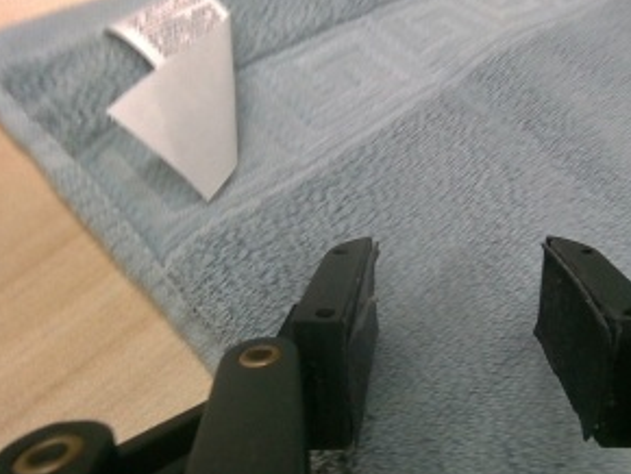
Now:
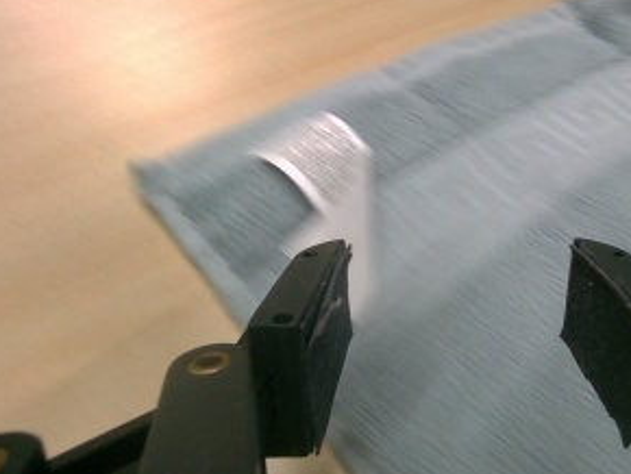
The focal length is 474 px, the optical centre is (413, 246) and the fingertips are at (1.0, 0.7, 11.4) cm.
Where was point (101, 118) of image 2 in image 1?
out of view
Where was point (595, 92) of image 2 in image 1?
out of view
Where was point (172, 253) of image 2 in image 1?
out of view
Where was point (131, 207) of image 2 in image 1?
out of view
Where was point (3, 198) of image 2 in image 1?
out of view
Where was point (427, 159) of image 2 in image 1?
[315, 38]
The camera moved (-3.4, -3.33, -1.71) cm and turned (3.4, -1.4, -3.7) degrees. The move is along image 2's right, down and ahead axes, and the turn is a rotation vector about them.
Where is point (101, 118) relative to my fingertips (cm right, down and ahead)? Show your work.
In image 1: out of view, so can't triangulate
Estimated depth ~ 17.3 cm
Right of the camera = (x - centre x) * depth / focal length = (101 - 413) * 17.3 / 474 = -11.4 cm
Down from the camera = (y - centre y) * depth / focal length = (118 - 246) * 17.3 / 474 = -4.7 cm
Offset = (right, down, depth) - fingertips = (-11.4, -4.7, 17.3) - (1.0, 0.7, 11.4) = (-12.4, -5.4, 5.9) cm
Between the fingers? no
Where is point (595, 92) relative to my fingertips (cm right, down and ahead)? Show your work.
In image 1: out of view, so can't triangulate
Estimated depth ~ 24.8 cm
Right of the camera = (x - centre x) * depth / focal length = (595 - 413) * 24.8 / 474 = 9.5 cm
Down from the camera = (y - centre y) * depth / focal length = (92 - 246) * 24.8 / 474 = -8.1 cm
Offset = (right, down, depth) - fingertips = (9.5, -8.1, 24.8) - (1.0, 0.7, 11.4) = (8.5, -8.8, 13.4) cm
Between the fingers? no
